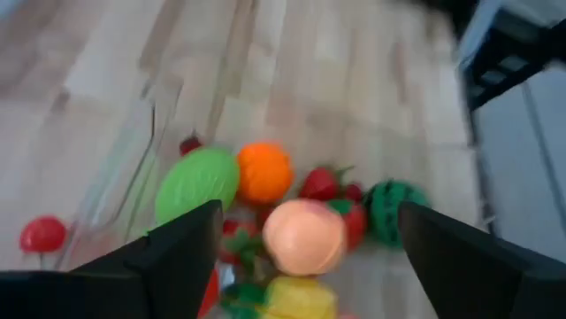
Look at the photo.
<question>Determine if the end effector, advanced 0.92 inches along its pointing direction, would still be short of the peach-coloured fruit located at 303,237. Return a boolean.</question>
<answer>true</answer>
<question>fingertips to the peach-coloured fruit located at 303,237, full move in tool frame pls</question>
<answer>right: 0.1 inches, down: 2.0 inches, forward: 2.3 inches</answer>
